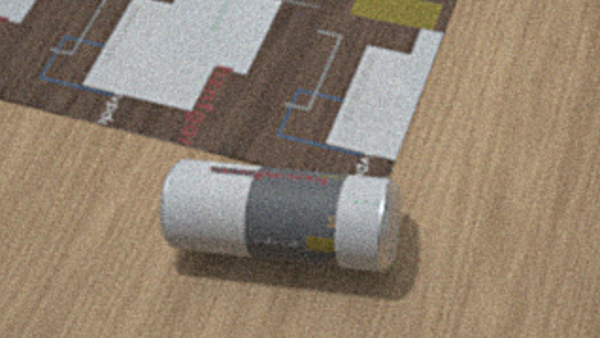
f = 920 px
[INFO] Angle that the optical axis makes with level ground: 57°
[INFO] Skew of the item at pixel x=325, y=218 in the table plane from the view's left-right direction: 12°
